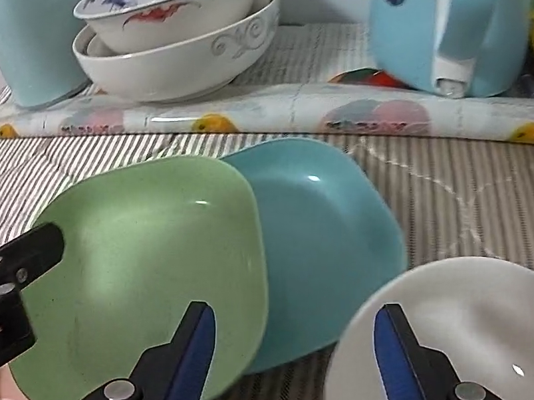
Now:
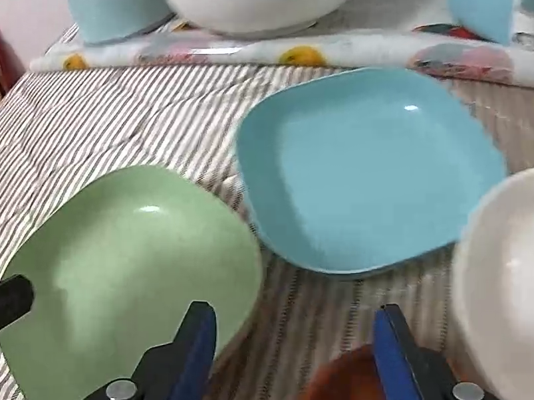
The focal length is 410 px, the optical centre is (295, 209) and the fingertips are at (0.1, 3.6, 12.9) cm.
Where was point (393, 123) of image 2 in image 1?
[299, 199]
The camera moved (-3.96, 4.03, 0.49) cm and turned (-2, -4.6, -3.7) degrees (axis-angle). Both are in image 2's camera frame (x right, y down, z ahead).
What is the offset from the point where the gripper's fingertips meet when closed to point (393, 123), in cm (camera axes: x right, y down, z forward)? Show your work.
Match in image 1: (299, 199)
Lens distortion: small
Without the rotation = (299, 199) rotated by (2, 4.6, 3.7) degrees = (333, 186)
Disparity in y = 186 - 123 = 63 px
Pixels from centre = 186 - 209 = -23 px
Depth = (focal length * move down - pixels from centre * move ahead) / disparity = (410 * 4.03 - (-23) * 0.49) / 63 = (1652.3 - (-11.27)) / 63 = 1663.57 / 63 = 26.4 cm
Right of the camera: about 6.5 cm
Down from the camera: about -5.7 cm
From the fingertips = (right, down, depth) - fingertips = (6.5, -5.7, 26.4) - (0.1, 3.6, 12.9) = (6.4, -9.3, 13.5) cm
Is that point where the fingertips would close? no
